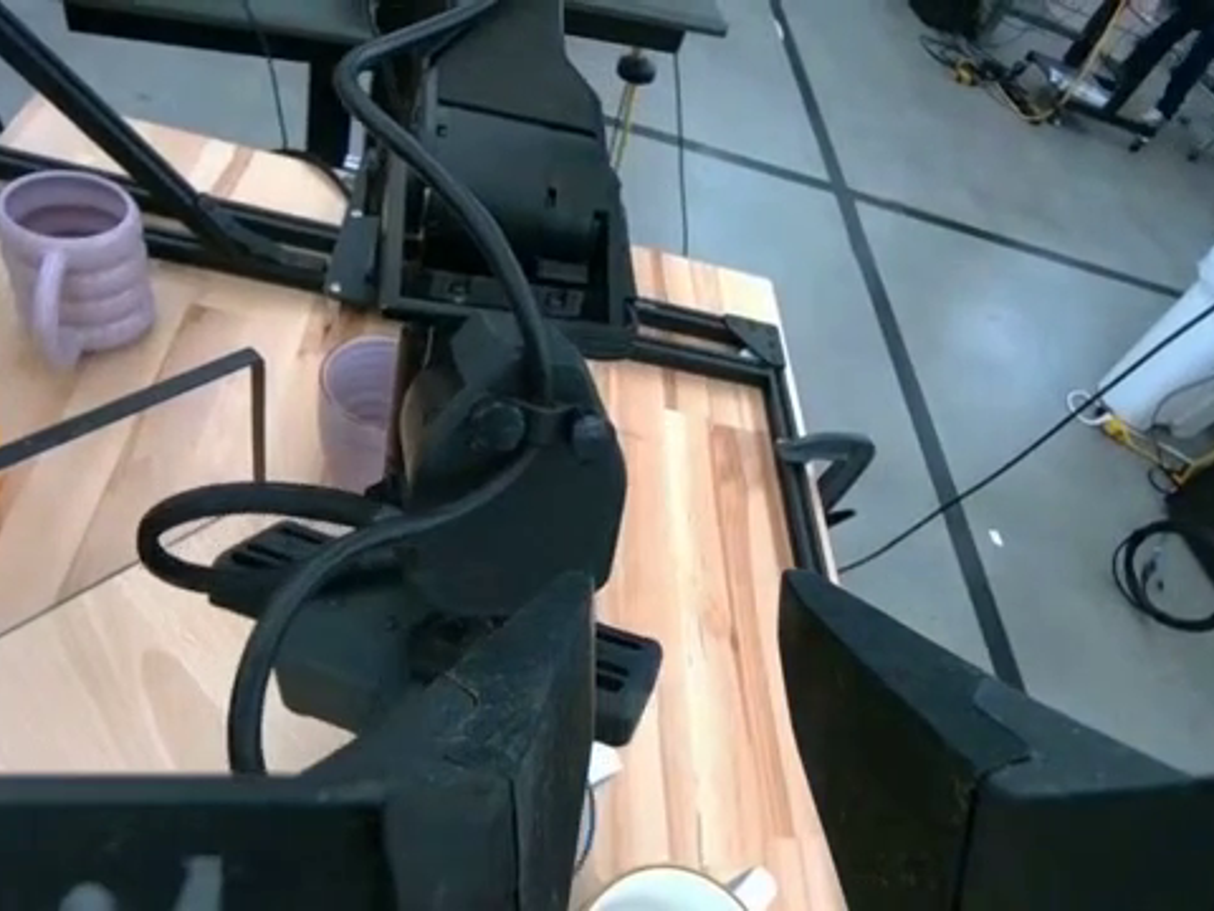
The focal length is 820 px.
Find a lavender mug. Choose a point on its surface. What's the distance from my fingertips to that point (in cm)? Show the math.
Where the fingertips would meet: at (698, 601), depth ≈ 10.9 cm
Lavender mug: at (64, 216), depth ≈ 57.1 cm
Forward = object depth - fingertip depth = 57.1 - 10.9 = 46.2 cm
Right of the fingertips ≈ -40.2 cm
Down from the fingertips ≈ -19.2 cm
Total distance = √(forward² + right² + down²) = √(46.2² + (-40.2)² + (-19.2)²) = 64.2 cm
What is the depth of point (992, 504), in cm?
222.9
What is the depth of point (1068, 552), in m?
2.19
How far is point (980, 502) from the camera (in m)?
2.22
